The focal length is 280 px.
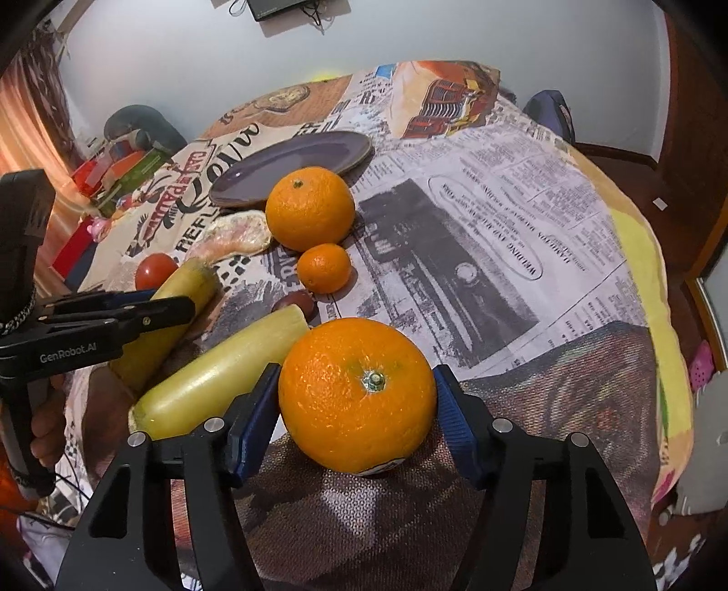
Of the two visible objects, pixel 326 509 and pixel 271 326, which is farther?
pixel 271 326

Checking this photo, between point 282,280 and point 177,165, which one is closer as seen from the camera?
point 282,280

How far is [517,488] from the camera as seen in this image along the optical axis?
0.05 m

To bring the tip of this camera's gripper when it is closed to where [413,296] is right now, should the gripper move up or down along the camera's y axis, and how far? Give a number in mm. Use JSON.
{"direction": "up", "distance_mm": 39}

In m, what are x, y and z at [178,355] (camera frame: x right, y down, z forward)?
(-0.124, 0.038, 0.166)

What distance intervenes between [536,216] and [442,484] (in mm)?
188

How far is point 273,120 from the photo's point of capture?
0.46 meters

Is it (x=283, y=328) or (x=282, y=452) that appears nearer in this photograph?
(x=282, y=452)

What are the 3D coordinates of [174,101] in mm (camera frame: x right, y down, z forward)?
(-1009, -1117, 1019)

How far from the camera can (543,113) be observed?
84.1 centimetres

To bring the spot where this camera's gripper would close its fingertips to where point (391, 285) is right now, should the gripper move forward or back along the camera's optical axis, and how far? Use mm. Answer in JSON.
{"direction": "forward", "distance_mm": 41}

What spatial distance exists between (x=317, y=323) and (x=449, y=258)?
3.58 inches

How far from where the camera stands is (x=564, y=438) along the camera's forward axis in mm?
90

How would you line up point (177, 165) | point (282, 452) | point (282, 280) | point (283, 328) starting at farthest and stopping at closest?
point (177, 165), point (282, 280), point (283, 328), point (282, 452)

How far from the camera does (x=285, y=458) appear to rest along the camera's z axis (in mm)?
113

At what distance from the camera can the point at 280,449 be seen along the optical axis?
116mm

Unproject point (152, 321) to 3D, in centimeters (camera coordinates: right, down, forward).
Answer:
(-12.2, 1.2, 13.6)

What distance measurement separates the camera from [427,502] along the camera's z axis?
3.60 inches

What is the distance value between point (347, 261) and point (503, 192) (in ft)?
0.47

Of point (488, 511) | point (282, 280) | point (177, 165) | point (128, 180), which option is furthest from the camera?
point (128, 180)

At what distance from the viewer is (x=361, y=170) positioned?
0.851ft

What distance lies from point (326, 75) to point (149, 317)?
1.39m

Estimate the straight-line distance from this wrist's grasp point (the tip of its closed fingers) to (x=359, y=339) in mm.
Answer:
37

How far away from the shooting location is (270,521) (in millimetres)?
86

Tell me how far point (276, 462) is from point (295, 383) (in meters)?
0.05

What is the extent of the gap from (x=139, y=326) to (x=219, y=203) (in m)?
0.17

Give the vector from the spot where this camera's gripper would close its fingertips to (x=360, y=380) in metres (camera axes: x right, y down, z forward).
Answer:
(0.000, -0.011, -0.040)
